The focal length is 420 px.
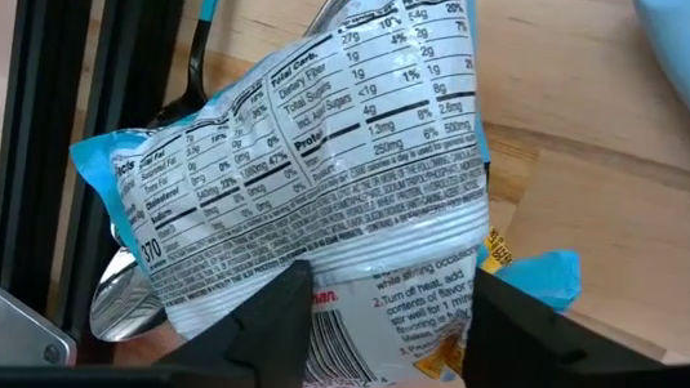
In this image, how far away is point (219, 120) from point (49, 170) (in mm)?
147

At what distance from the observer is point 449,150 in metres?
0.087

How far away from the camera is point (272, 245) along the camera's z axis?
103 millimetres

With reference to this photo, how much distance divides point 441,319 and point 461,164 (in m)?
0.033

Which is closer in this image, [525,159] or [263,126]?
[263,126]

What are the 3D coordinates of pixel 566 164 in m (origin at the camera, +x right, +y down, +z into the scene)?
(0.067, -0.009, 0.127)

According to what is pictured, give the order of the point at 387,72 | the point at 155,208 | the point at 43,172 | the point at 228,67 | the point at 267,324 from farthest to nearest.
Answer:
the point at 43,172 → the point at 228,67 → the point at 155,208 → the point at 387,72 → the point at 267,324

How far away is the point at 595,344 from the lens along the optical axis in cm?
6.3

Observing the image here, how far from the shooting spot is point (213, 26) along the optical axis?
0.170m

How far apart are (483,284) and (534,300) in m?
0.011

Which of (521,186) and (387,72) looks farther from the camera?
(521,186)

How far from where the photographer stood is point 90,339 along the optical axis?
0.197m

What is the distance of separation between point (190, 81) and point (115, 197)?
64 millimetres

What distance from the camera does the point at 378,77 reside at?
91 millimetres

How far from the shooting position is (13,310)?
0.202 metres

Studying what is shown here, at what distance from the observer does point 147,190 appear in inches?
4.62

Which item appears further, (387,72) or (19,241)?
(19,241)

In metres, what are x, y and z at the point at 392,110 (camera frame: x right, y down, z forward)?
(0.010, -0.018, 0.089)

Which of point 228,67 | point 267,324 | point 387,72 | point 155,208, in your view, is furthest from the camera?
point 228,67

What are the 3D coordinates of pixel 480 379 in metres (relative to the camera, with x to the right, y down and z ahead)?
(0.027, 0.037, 0.083)

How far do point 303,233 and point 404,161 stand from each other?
29 millimetres

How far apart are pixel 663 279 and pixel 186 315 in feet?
0.450

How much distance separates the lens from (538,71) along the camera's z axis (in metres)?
0.128
